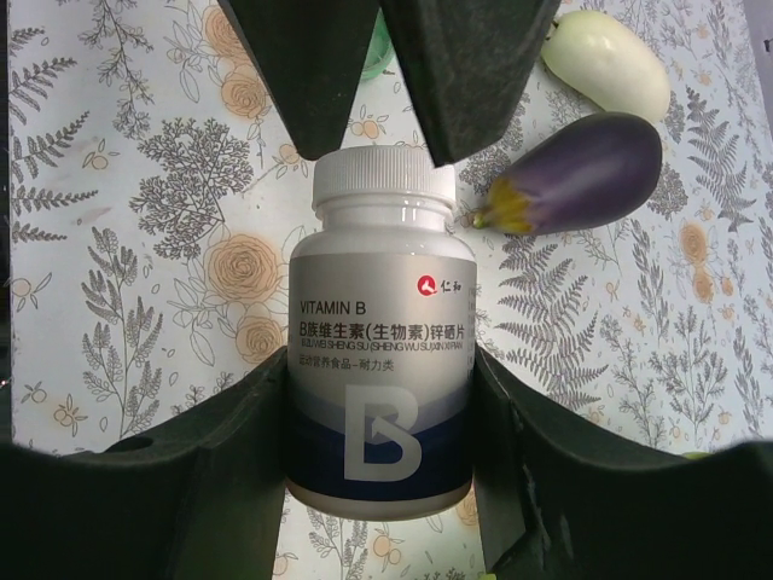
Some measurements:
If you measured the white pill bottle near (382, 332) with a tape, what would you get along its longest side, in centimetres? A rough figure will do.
9 centimetres
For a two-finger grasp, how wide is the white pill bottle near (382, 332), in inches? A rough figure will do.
2 inches
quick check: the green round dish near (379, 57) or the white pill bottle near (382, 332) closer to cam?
the white pill bottle
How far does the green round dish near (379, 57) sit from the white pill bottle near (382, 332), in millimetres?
266 millimetres
